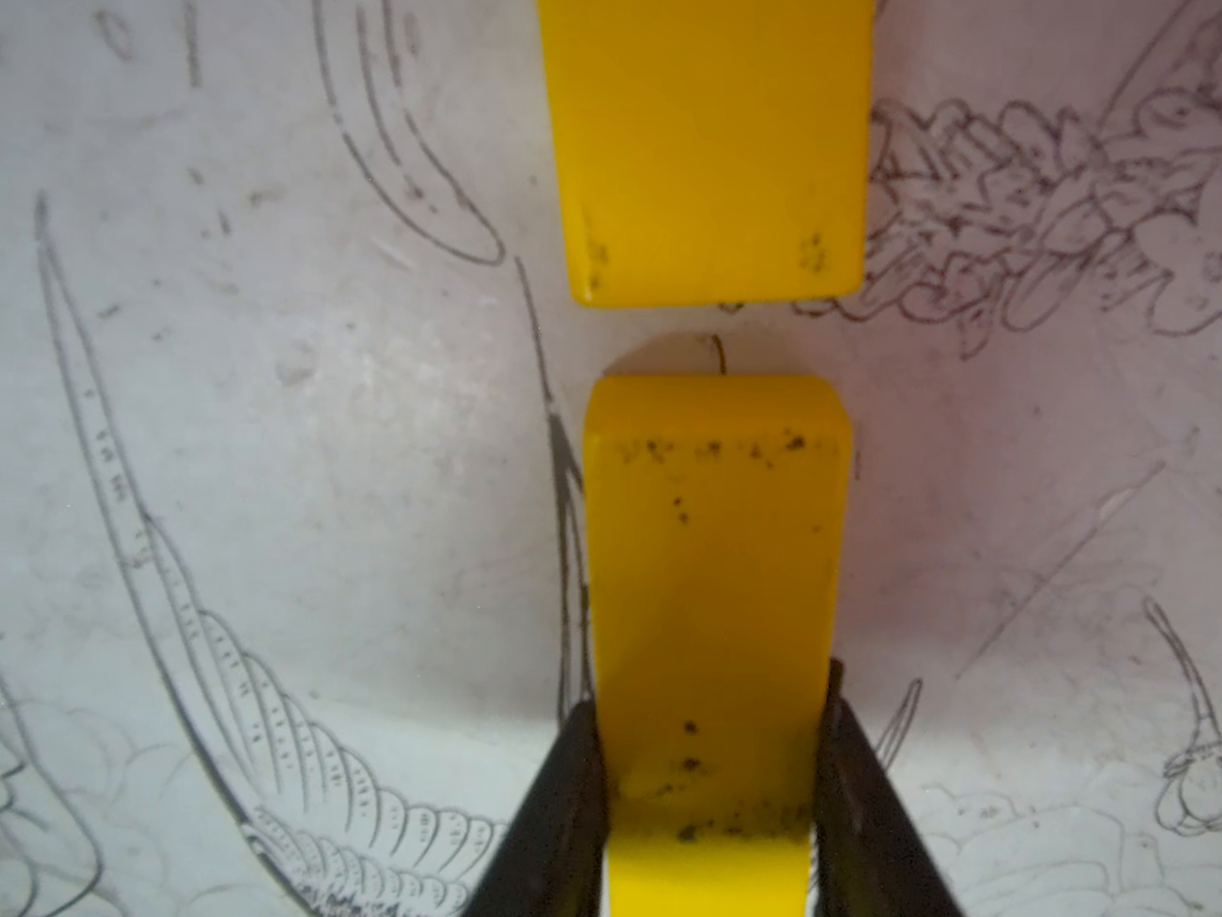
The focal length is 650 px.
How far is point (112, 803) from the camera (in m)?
0.10
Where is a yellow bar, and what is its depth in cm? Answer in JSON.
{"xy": [714, 458], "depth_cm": 7.1}
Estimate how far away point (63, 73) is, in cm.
7.0
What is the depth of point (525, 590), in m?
0.09
